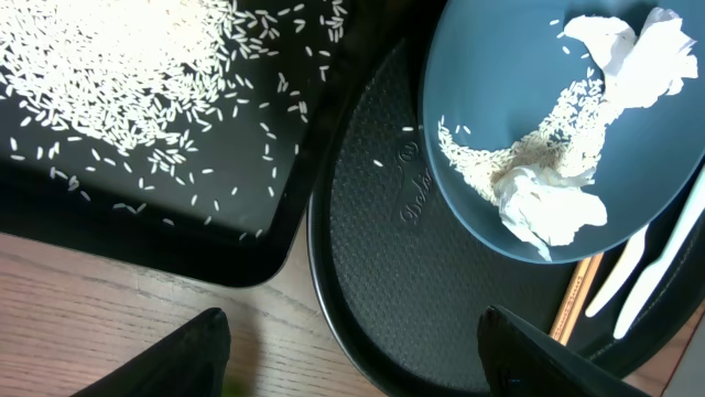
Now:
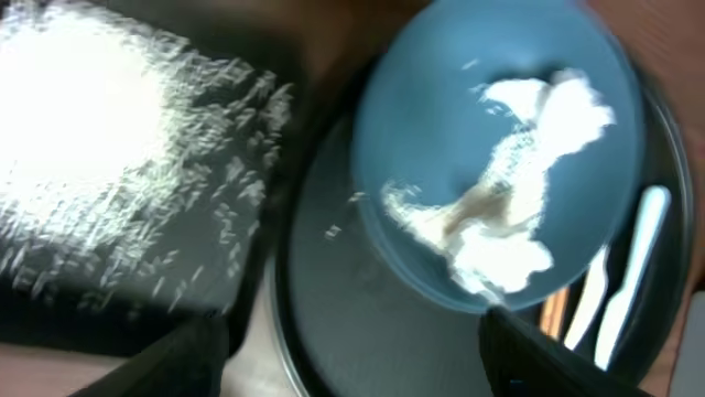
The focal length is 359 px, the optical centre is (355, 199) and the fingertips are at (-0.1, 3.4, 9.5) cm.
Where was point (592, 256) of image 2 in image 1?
[648, 218]
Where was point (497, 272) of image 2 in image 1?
[545, 224]
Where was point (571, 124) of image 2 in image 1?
[651, 73]
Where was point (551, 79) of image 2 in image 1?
[644, 19]
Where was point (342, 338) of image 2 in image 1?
[375, 272]
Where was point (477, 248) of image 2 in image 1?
[528, 196]
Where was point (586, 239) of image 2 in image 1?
[643, 201]
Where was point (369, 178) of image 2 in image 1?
[427, 110]
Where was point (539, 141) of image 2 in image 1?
[610, 90]
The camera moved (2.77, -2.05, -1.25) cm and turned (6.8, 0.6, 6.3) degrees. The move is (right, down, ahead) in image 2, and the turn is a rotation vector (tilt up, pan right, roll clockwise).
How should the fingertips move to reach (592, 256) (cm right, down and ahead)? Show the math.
Same point in image 1: (648, 218)
Lens distortion: small
Corrected for the turn = (648, 218) rotated by (-6.8, -0.6, -6.3) degrees = (647, 228)
Parallax in x = 647 - 592 = 55 px
Pixels from centre = 647 - 355 = 292 px
Depth = (focal length · move right - pixels from centre · move ahead) / parallax = (359 · 2.77 - 292 · (-1.25)) / 55 = (994.43 - (-365)) / 55 = 1359.43 / 55 = 24.7 cm
Right of the camera ≈ 16.5 cm
Down from the camera ≈ 4.0 cm
Offset = (right, down, depth) - fingertips = (16.5, 4.0, 24.7) - (-0.1, 3.4, 9.5) = (16.6, 0.6, 15.2) cm
Between the fingers? no
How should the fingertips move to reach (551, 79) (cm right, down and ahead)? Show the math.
Same point in image 1: (644, 19)
Lens distortion: small
Corrected for the turn = (644, 19) rotated by (-6.8, -0.6, -6.3) degrees = (605, 43)
Parallax in x = 605 - 551 = 54 px
Pixels from centre = 605 - 355 = 250 px
Depth = (focal length · move right - pixels from centre · move ahead) / parallax = (359 · 2.77 - 250 · (-1.25)) / 54 = (994.43 - (-312.5)) / 54 = 1306.93 / 54 = 24.2 cm
Right of the camera = (x - centre x) · depth / focal length = (551 - 355) · 24.2 / 359 = 13.2 cm
Down from the camera = (y - centre y) · depth / focal length = (79 - 199) · 24.2 / 359 = -8.1 cm
Offset = (right, down, depth) - fingertips = (13.2, -8.1, 24.2) - (-0.1, 3.4, 9.5) = (13.3, -11.5, 14.7) cm
Between the fingers? no
